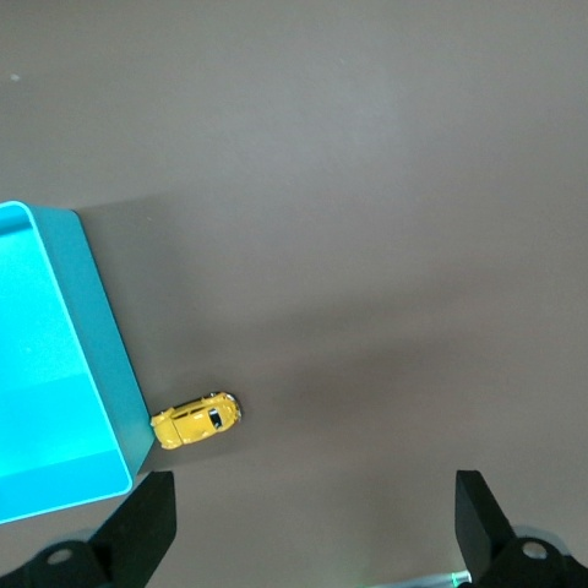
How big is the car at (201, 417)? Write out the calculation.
True size ≈ 10.9 cm
Opposite edges: (156, 434), (238, 405)
Apparent size = sqrt((238 - 156)^2 + (434 - 405)^2) = 87 px
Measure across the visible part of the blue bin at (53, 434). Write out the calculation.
True size ≈ 33.6 cm
Opposite edges: (52, 210), (52, 510)
Apparent size = 510 - 210 = 300 px
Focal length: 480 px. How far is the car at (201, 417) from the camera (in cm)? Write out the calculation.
Distance from the camera = focal length * true size / apparent size = 480 * 10.9 / 87 = 60.1 cm
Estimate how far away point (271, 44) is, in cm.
50.7
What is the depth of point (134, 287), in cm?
56.2
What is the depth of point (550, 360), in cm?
60.0
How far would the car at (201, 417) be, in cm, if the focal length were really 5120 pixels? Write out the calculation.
Distance from the camera = focal length * true size / apparent size = 5120 * 10.9 / 87 = 641.5 cm
